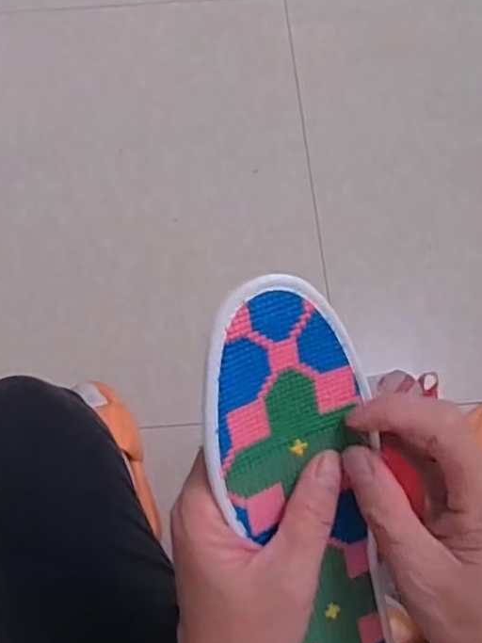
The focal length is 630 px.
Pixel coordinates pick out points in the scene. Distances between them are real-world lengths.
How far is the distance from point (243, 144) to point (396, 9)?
0.419 m

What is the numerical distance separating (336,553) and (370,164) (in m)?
0.856

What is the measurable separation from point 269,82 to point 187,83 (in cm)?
14.6

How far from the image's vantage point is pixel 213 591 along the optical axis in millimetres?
240

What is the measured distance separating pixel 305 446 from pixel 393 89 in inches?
39.56

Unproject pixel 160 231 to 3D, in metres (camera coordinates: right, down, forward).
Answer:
(-0.128, -0.144, 0.998)

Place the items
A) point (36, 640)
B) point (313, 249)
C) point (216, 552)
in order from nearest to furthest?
point (216, 552), point (36, 640), point (313, 249)

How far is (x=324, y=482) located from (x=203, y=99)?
3.151 ft

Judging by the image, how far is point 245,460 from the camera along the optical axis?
25.0 centimetres

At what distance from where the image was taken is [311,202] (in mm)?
1016

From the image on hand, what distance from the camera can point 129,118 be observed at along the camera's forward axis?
1.078 m

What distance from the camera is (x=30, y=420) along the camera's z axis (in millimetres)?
447

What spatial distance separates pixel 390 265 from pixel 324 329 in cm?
75.6

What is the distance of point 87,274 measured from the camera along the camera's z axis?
0.965 meters

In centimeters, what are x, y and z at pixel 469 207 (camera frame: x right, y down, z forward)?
(37.0, -18.5, 102.4)

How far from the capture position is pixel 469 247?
995mm

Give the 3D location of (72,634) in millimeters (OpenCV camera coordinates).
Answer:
(-116, 216, 442)

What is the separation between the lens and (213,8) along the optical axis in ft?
3.836

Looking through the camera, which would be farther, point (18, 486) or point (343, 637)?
point (18, 486)

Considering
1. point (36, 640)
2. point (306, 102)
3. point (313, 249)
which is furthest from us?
point (306, 102)

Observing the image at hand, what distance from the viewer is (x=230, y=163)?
104.9 cm

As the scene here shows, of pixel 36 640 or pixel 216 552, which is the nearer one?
pixel 216 552

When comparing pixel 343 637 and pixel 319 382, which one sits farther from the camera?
pixel 343 637
